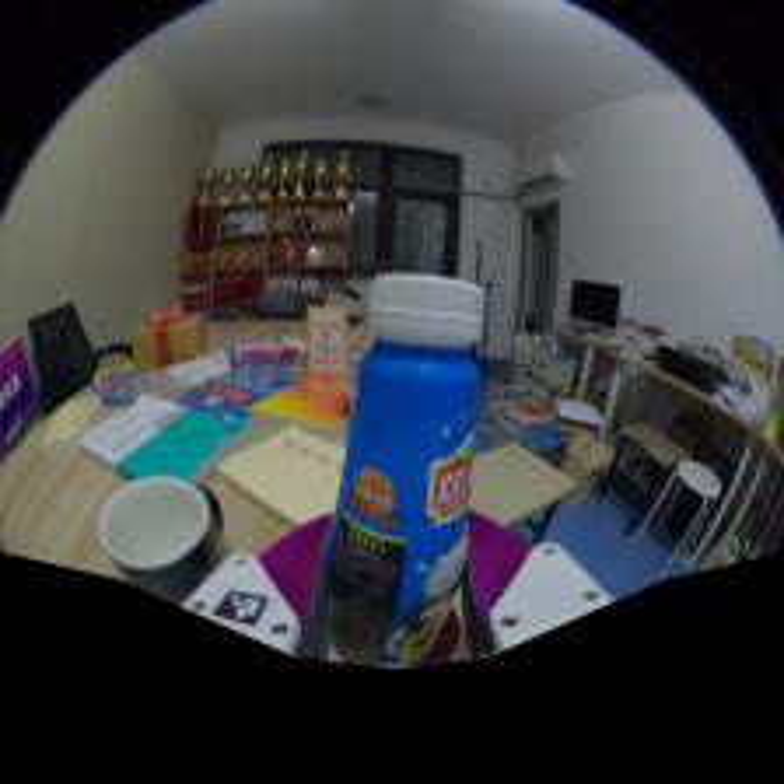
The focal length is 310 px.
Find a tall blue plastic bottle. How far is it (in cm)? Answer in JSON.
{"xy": [414, 456], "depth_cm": 8.3}
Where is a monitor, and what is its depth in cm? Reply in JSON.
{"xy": [603, 323], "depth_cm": 190.0}
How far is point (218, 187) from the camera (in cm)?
229.1
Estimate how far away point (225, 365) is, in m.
0.691
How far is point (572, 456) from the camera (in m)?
1.270
